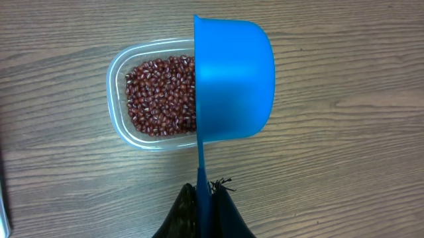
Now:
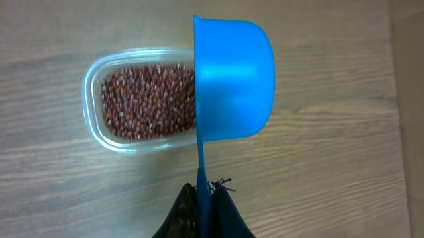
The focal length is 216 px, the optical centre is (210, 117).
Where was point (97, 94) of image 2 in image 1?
[121, 89]
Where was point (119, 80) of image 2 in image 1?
[144, 73]
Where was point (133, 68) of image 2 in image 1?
[158, 60]
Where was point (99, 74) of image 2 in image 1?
[124, 67]
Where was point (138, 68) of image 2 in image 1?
[163, 60]
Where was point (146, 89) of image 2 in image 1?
[171, 82]
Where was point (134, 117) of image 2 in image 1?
[160, 112]
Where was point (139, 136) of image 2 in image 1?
[165, 132]
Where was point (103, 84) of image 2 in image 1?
[128, 78]
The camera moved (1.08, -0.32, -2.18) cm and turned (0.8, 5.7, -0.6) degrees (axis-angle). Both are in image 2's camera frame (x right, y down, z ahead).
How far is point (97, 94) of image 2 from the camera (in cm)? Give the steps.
Same point in image 1: (121, 89)
Lens distortion: small
With the camera's turn undone = (121, 89) rotated by (-0.8, -5.7, 0.6) degrees = (95, 90)
Parallax in y = 90 - 94 = -4 px, too small to triangulate
Estimated depth ≈ 24.9 cm
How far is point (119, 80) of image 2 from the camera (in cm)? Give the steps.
Same point in image 1: (144, 73)
Lens distortion: small
With the camera's turn undone = (144, 73) rotated by (-0.8, -5.7, 0.6) degrees = (120, 74)
Parallax in y = 74 - 80 = -6 px, too small to triangulate
Estimated depth ≈ 26.5 cm
